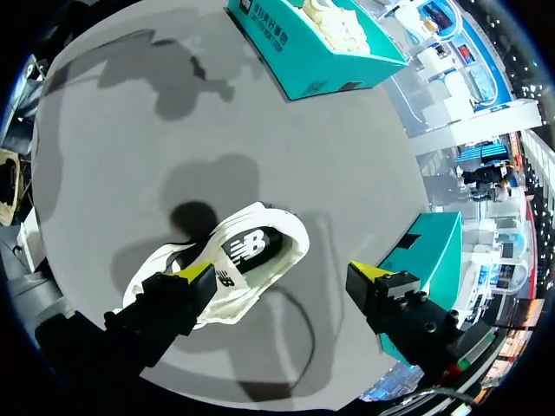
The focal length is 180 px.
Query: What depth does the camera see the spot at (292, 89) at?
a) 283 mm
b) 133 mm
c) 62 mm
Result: a
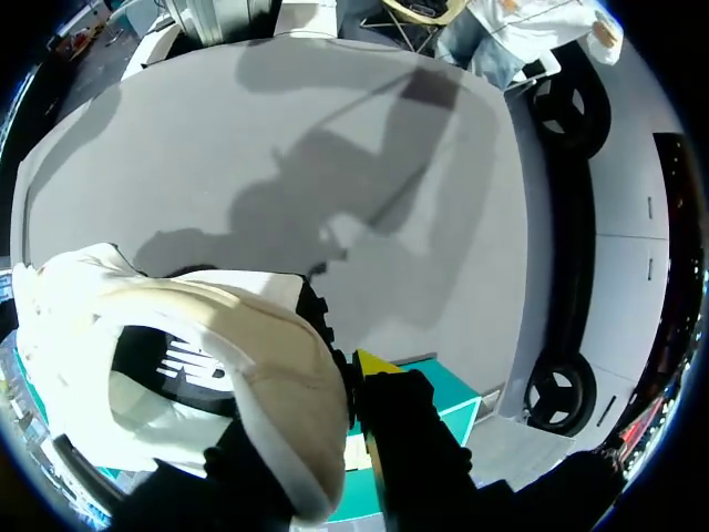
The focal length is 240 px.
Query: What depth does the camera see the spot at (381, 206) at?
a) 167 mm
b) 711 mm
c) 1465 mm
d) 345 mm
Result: d
